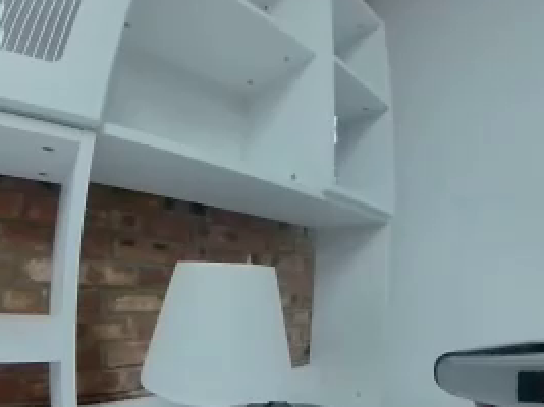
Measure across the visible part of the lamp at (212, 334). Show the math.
Real span ≈ 16.7 cm
Endpoints: (153, 334), (284, 334)
Span in pixels = 284 − 153 = 131 px
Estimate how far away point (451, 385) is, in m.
0.17
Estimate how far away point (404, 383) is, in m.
0.98
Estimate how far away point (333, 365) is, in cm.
84.1
